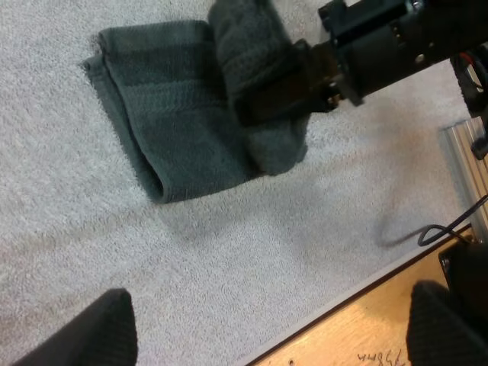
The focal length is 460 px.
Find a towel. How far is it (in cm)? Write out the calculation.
Location: (168, 81)
Edges: (179, 21), (222, 189)
Size in the image = √((222 - 179)² + (189 - 21)²) = 173 px
Actual size ≈ 14.7 cm
Distance = focal length · actual size / size in the image = 460 · 14.7 / 173 = 39.1 cm
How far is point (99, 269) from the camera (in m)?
0.328
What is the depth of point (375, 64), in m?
0.296
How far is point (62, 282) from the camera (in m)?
0.313
